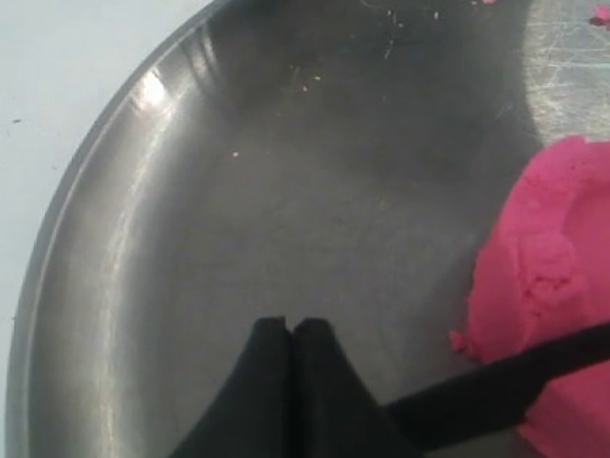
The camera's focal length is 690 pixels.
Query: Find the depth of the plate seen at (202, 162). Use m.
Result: 0.184 m or so.
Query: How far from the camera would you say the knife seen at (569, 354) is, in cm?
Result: Estimated at 11.3 cm.
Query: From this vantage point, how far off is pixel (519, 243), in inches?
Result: It's about 5.1 in away.
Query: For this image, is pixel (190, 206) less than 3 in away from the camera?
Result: no
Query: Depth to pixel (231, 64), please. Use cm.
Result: That's 19.7 cm.
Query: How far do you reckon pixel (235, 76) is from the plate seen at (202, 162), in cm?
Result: It's about 3.0 cm.
